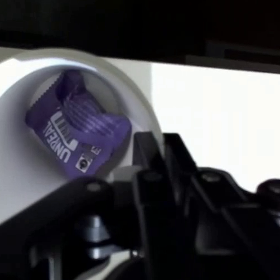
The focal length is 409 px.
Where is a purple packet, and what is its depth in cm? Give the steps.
Position in the image: (79, 130)
Edges: (52, 154), (101, 105)
Apparent size = √((101 − 52)² + (154 − 105)²) = 69 px
True size ≈ 3.9 cm
Distance from the camera = focal length × true size ÷ apparent size = 409 × 3.9 ÷ 69 = 23.1 cm
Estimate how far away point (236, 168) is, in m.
0.40
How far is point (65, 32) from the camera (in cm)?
125.7
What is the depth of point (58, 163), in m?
0.24
